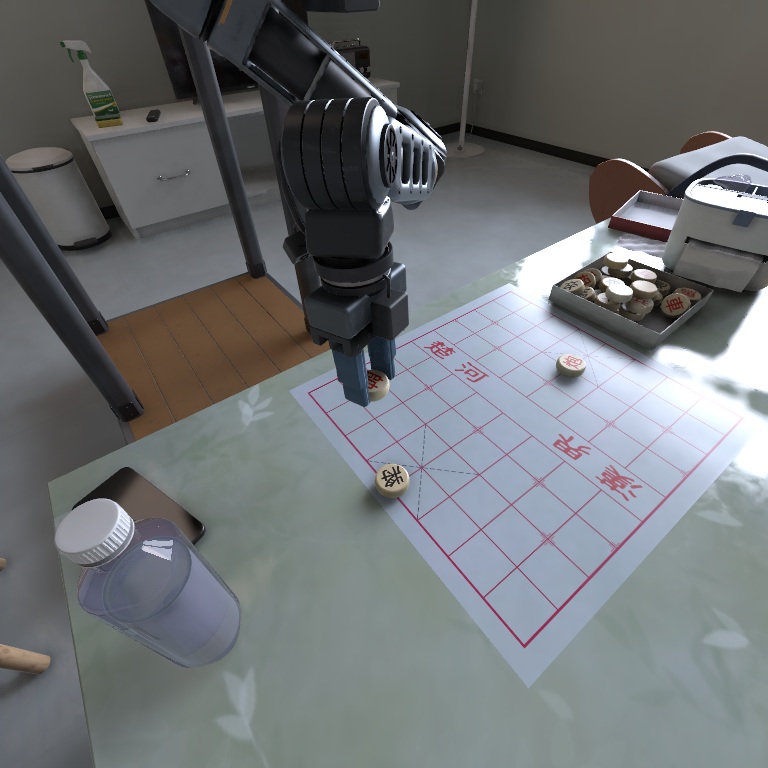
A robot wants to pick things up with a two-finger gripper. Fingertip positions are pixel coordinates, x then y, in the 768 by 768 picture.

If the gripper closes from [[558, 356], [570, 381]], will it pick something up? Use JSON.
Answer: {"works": true}

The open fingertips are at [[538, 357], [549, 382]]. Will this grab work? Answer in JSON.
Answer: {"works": false, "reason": "misses"}

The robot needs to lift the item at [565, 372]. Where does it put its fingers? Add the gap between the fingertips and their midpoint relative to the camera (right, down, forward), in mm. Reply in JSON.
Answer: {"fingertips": [[548, 361], [591, 375]], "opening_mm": 61, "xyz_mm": [277, -23, 605]}

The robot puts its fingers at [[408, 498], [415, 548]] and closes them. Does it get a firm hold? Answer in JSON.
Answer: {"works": false, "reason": "misses"}

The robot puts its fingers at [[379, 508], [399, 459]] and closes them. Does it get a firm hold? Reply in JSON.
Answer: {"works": true}

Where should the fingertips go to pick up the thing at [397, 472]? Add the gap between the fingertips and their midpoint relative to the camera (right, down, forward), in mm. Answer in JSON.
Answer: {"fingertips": [[366, 484], [418, 483]], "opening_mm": 60, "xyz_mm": [10, 117, 474]}

